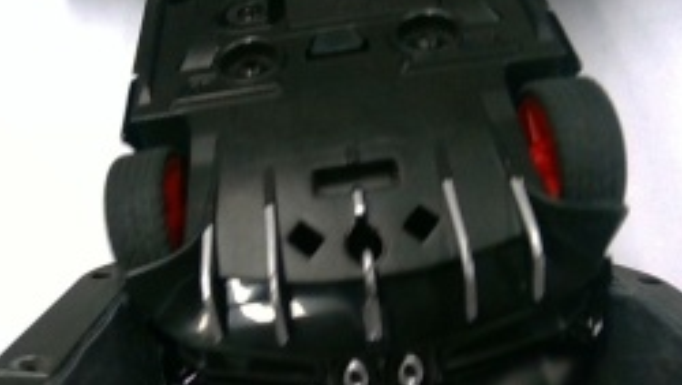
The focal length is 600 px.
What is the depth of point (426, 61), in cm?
8.6
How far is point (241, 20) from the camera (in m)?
0.095
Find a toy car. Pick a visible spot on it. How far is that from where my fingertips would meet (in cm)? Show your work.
Where the fingertips would meet: pixel (351, 283), depth ≈ 11.2 cm
Toy car: pixel (364, 195), depth ≈ 7.3 cm
Forward = object depth − fingertip depth = 7.3 − 11.2 = -3.9 cm
Right of the fingertips ≈ -0.2 cm
Down from the fingertips ≈ -1.3 cm
Distance = √(forward² + right² + down²) = √((-3.9)² + (-0.2)² + (-1.3)²) = 4.1 cm
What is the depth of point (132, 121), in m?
0.083
